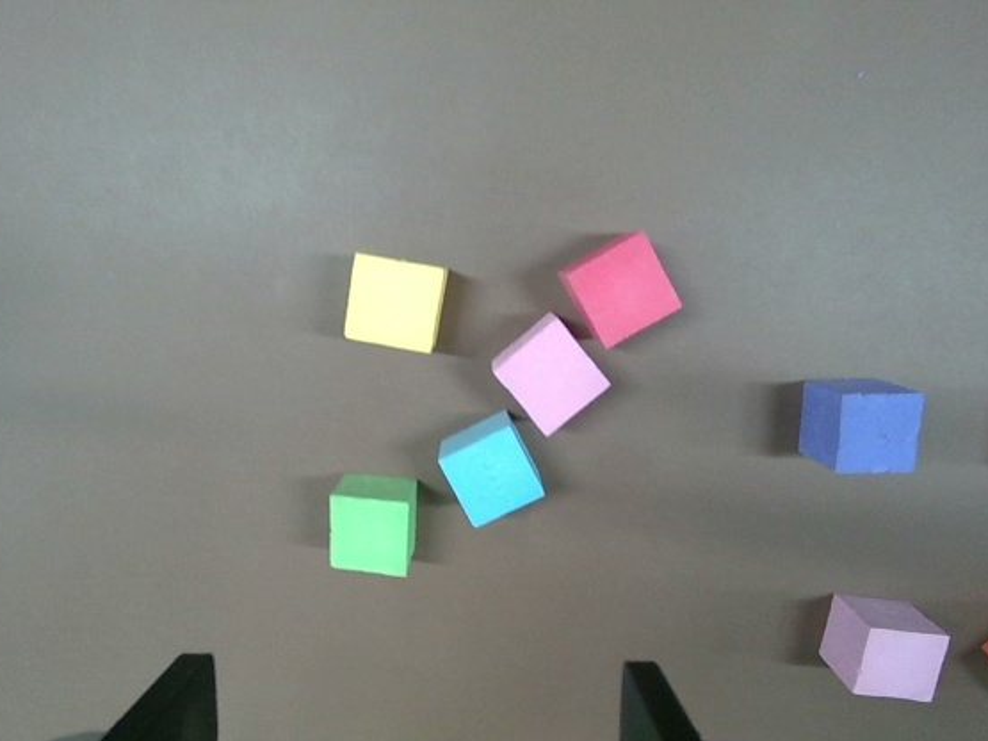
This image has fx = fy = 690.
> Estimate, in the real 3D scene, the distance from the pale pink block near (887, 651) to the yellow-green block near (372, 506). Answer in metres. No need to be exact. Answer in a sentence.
The distance from the pale pink block near (887, 651) to the yellow-green block near (372, 506) is 0.41 metres.
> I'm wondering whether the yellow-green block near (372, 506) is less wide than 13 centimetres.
yes
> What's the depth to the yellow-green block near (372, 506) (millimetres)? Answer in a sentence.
Along the camera's viewing axis, the yellow-green block near (372, 506) is 516 millimetres out.
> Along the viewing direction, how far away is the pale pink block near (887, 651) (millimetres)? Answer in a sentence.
Relative to the camera, the pale pink block near (887, 651) sits at a depth of 533 millimetres.
